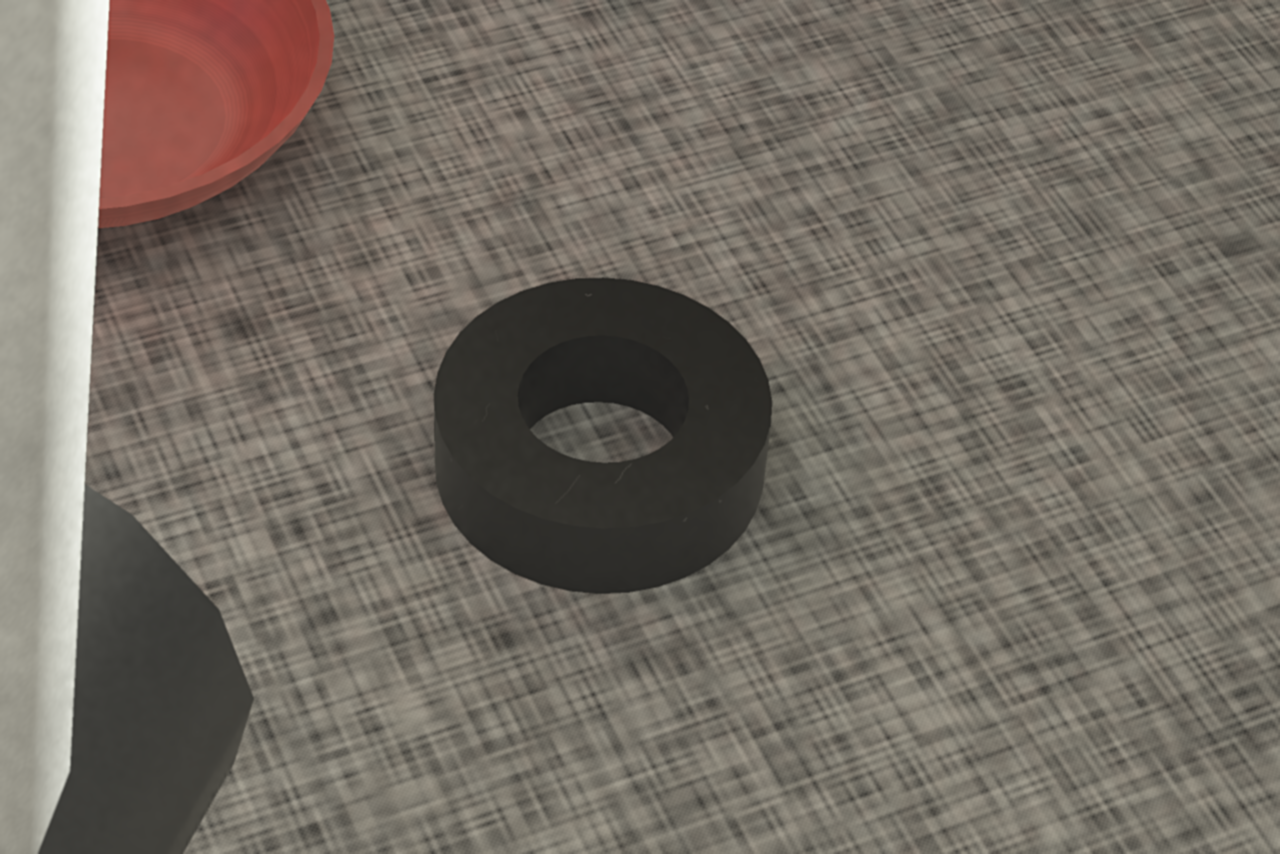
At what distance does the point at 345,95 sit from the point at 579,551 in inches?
5.70

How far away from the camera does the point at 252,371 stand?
53.5 cm

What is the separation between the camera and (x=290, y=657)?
1.605 ft

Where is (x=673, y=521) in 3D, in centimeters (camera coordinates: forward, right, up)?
(49.1, 0.6, -1.7)

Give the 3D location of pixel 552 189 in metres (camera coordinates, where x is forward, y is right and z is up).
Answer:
(0.573, -0.018, 0.050)

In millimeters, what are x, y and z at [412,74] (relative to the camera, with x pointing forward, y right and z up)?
(596, -50, 77)

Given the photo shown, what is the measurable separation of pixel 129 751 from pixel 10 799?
3.3cm

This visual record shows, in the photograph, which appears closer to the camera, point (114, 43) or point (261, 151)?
point (261, 151)

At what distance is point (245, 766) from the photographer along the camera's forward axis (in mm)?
473

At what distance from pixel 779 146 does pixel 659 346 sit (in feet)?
0.279

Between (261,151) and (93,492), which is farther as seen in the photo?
(261,151)

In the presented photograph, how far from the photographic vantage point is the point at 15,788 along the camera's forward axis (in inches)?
11.67

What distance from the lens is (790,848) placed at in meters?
0.467

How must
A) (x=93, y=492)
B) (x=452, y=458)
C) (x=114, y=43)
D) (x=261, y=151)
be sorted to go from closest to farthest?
(x=93, y=492) → (x=452, y=458) → (x=261, y=151) → (x=114, y=43)

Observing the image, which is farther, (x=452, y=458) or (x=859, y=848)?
(x=452, y=458)

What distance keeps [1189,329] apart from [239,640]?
0.666ft

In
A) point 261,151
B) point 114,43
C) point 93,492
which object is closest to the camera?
point 93,492

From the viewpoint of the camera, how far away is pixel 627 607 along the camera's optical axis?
19.70 inches

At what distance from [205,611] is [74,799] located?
32 millimetres

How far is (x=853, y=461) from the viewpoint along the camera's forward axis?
20.74 inches

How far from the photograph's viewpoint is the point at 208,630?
344mm

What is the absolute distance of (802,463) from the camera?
52.6cm

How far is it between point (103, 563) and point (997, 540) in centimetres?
22.6
